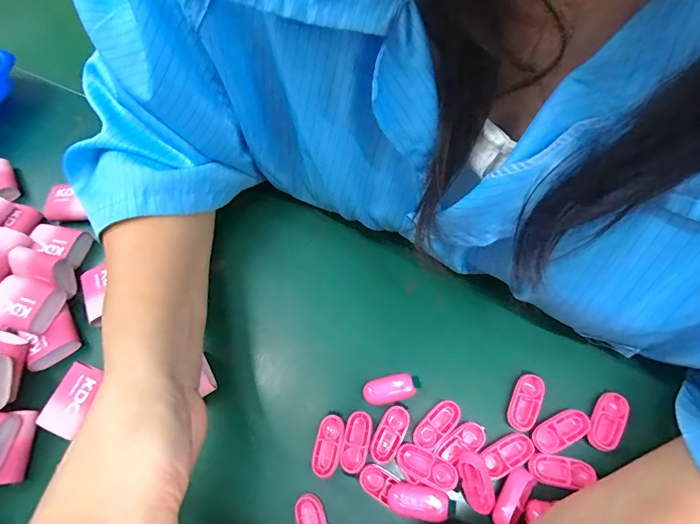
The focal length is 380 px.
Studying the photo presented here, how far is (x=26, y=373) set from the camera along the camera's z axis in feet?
0.856

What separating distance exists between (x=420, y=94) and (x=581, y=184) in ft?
0.288

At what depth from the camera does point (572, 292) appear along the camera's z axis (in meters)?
0.204

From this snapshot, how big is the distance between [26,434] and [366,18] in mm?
316

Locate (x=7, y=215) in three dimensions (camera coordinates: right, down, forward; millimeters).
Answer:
(-280, -38, 309)

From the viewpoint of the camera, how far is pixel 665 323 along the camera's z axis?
188mm

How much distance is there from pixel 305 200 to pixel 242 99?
0.318 ft

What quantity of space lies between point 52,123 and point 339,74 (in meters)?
0.343

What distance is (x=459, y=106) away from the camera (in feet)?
0.646

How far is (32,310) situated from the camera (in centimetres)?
25.7

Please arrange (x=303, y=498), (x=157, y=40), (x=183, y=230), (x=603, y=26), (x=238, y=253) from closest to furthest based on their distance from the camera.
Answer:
(x=603, y=26)
(x=157, y=40)
(x=303, y=498)
(x=183, y=230)
(x=238, y=253)

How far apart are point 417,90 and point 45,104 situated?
0.393 m

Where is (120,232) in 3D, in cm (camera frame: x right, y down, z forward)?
(-13.6, -1.7, 22.3)

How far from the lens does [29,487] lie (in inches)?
9.69

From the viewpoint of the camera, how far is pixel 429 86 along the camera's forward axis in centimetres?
19.0

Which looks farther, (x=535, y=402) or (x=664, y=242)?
(x=535, y=402)

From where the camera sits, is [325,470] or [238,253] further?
[238,253]

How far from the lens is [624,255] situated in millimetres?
181

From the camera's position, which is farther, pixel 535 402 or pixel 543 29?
pixel 535 402

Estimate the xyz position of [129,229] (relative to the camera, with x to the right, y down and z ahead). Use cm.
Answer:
(-13.1, -1.9, 22.3)

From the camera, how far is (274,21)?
0.596 feet

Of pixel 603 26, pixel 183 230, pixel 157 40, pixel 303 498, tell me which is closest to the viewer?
pixel 603 26

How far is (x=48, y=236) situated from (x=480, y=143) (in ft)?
1.090
